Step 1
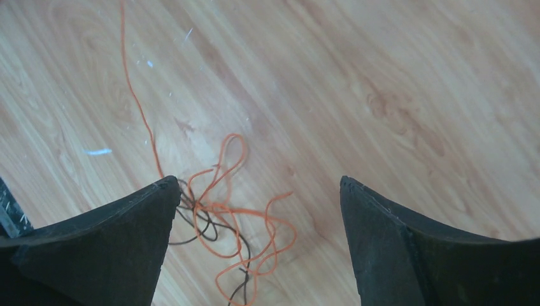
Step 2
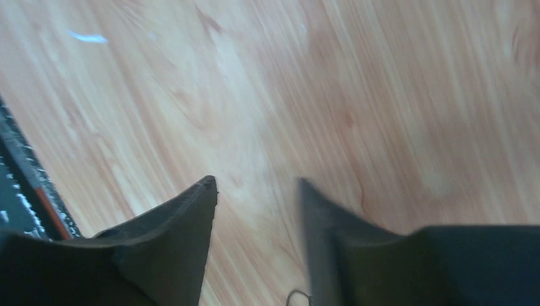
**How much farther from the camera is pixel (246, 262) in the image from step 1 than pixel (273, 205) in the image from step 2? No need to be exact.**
6 centimeters

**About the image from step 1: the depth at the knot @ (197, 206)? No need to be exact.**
27 centimeters

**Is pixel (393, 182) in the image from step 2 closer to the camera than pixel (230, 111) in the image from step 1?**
yes

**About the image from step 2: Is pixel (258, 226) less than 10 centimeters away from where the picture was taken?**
no

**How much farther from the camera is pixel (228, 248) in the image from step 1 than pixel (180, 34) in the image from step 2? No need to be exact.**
8 centimeters

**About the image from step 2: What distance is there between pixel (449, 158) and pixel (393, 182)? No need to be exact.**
3 centimeters

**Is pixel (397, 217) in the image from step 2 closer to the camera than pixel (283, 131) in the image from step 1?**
yes

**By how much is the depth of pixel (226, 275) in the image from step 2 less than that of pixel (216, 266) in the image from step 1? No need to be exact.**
4 centimeters

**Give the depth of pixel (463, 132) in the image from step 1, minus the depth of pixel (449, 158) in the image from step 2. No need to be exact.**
7 centimeters

